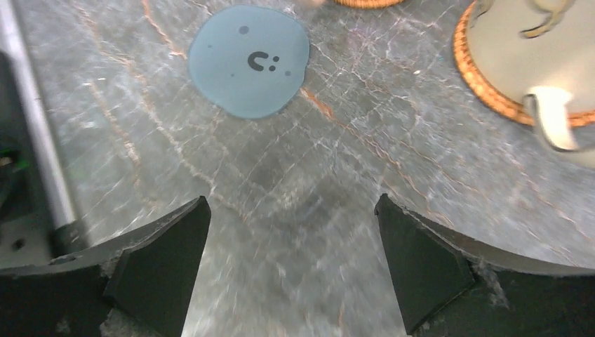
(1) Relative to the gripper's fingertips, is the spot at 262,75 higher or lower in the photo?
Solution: Higher.
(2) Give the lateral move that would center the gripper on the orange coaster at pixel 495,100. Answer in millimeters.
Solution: Right by 121 millimeters.
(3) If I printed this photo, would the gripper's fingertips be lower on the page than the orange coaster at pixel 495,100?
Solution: Yes.
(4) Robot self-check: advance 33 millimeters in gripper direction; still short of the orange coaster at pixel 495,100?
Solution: Yes.
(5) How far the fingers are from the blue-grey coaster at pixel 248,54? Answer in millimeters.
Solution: 116 millimeters.
